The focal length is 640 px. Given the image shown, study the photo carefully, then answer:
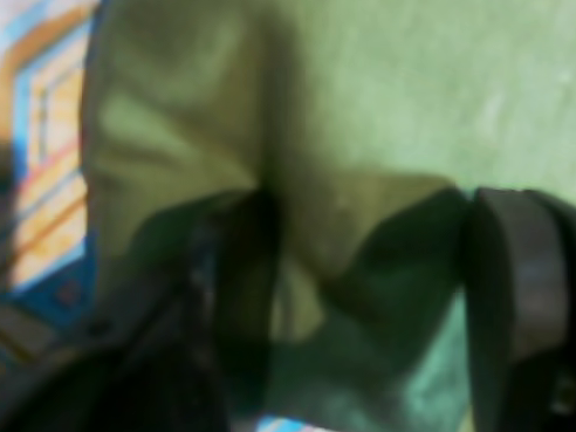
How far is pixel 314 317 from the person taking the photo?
0.11 meters

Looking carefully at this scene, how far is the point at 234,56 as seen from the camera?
10.5cm

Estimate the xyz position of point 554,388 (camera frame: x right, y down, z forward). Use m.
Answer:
(0.036, 0.023, 0.080)

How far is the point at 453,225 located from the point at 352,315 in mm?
24

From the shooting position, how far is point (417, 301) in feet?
0.36

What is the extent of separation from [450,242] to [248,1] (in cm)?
5.1

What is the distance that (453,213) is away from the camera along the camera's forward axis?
0.361ft

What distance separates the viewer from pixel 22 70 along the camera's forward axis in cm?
11.1

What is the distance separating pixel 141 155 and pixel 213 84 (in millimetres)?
16

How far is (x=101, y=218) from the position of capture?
113 millimetres

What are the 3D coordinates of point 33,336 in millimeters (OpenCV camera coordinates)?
(-43, 21, 116)

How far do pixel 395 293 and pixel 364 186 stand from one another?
0.063ft

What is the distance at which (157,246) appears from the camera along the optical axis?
10.8 centimetres

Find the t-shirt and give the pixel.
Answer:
(509, 19)

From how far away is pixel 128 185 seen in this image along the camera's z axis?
10.8 cm
